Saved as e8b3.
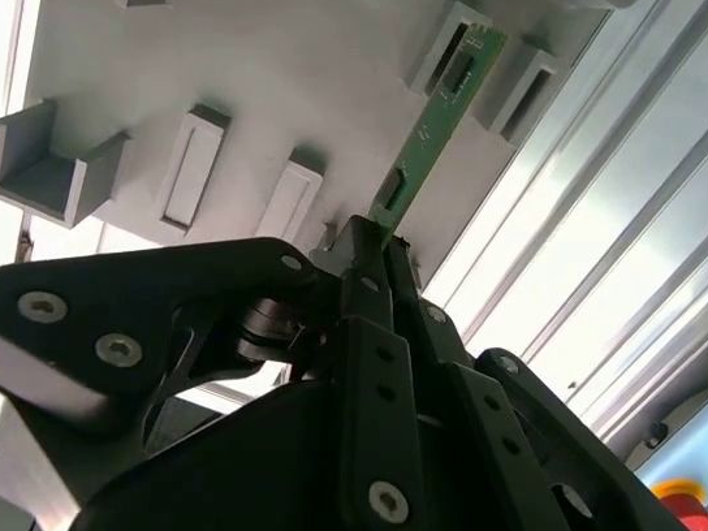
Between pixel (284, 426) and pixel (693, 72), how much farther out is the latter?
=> About 148mm.
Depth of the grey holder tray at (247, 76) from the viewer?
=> About 220mm.
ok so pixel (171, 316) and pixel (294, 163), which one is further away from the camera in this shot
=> Pixel (294, 163).
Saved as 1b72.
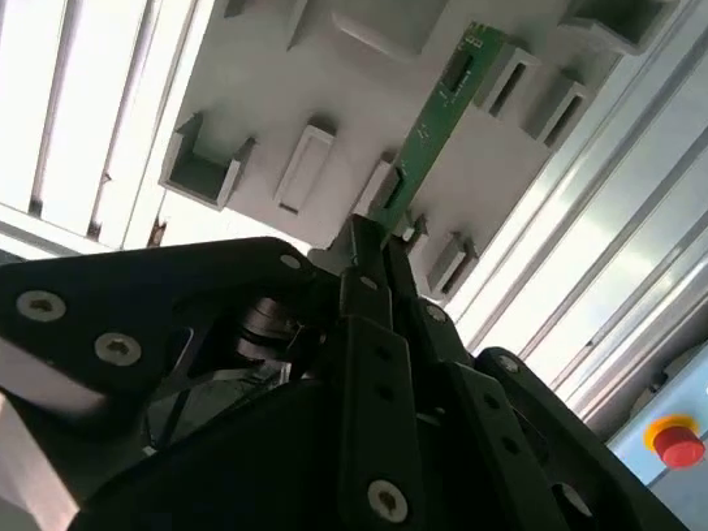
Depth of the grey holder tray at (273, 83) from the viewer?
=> About 291mm.
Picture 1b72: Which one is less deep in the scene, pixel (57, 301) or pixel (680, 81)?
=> Pixel (57, 301).
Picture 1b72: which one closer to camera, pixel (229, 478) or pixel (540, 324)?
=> Pixel (229, 478).
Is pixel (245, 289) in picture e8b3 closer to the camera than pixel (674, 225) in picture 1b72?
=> Yes.
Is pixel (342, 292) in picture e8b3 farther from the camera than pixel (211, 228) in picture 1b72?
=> No.
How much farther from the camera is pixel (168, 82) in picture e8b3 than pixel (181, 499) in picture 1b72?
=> 162mm.
